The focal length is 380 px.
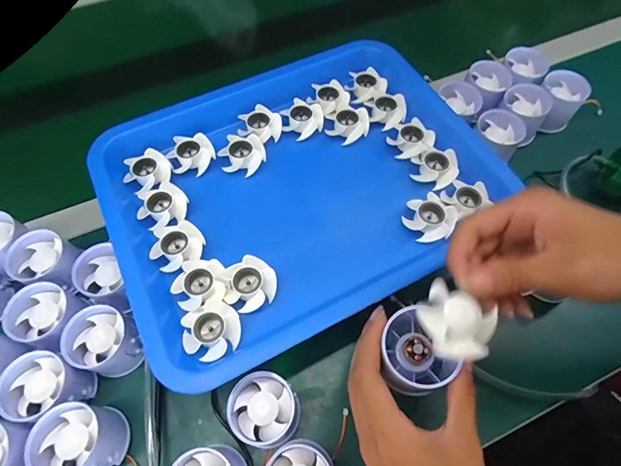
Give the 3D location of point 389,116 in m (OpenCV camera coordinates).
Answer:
(0.081, -0.119, 0.384)

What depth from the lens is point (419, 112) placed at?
1.267 feet

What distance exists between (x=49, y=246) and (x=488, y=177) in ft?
1.382

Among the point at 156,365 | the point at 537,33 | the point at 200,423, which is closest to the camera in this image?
the point at 156,365

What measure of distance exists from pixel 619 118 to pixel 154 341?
82.8 cm

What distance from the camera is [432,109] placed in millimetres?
376

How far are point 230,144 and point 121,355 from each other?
0.696 feet

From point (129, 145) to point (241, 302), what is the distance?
0.189 meters

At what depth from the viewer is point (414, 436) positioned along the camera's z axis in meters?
0.220

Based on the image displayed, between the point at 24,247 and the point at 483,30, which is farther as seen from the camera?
the point at 483,30

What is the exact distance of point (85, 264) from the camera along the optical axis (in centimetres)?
35.1

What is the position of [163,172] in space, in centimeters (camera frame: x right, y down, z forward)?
(-14.1, -5.8, 36.0)

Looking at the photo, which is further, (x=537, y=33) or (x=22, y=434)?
(x=537, y=33)

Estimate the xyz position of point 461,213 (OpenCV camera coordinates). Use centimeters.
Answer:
(13.1, -1.7, 32.8)

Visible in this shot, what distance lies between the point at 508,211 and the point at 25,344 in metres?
0.386

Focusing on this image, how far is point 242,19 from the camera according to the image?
0.944 meters

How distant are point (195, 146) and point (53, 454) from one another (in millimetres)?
277

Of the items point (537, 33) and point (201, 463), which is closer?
point (201, 463)

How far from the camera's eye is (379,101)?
39.8 centimetres

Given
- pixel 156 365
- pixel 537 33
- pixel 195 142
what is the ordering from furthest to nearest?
pixel 537 33 → pixel 195 142 → pixel 156 365

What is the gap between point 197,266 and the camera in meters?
0.308

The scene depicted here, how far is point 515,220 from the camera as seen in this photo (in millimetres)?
221

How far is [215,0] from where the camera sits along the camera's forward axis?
85.3cm
